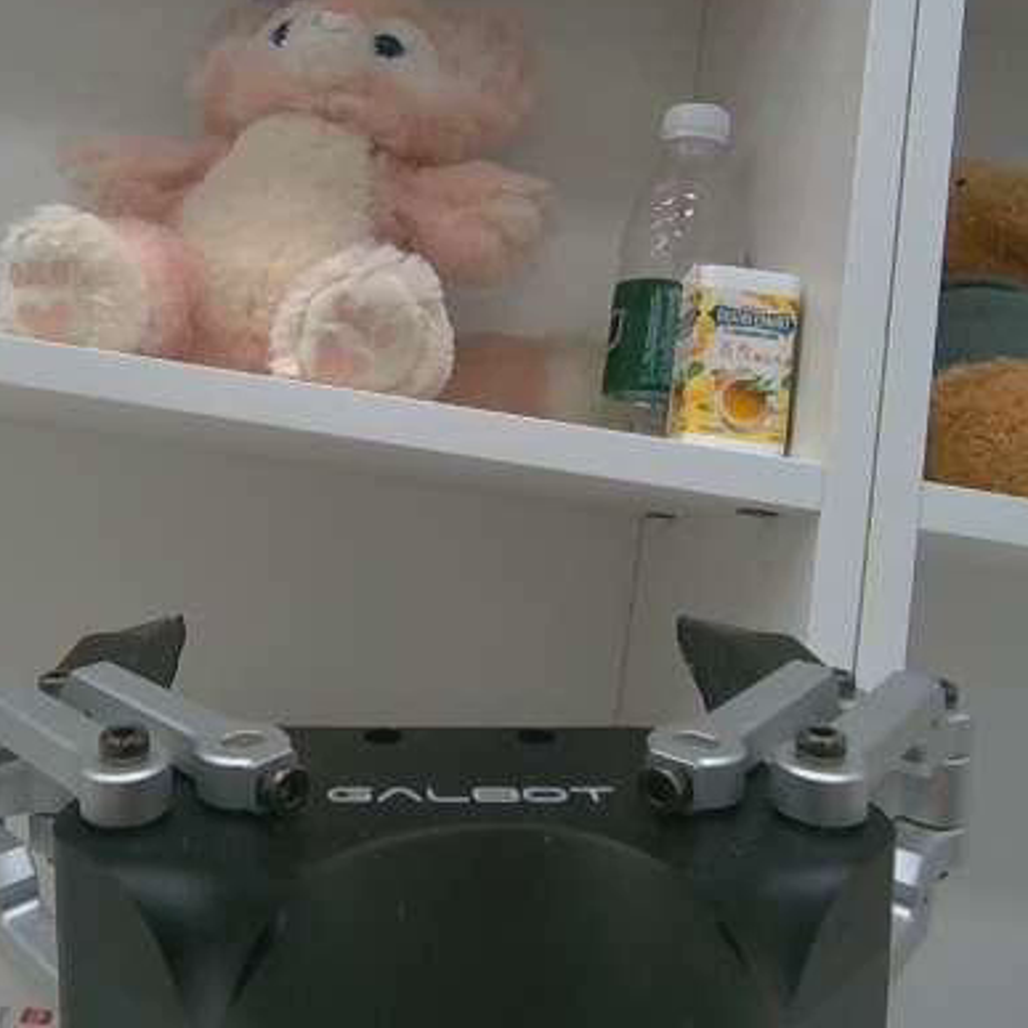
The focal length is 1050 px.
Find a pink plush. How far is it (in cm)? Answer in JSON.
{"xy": [285, 243], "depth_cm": 48.7}
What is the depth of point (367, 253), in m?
0.41
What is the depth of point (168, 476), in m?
0.61
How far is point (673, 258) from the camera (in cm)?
49.5
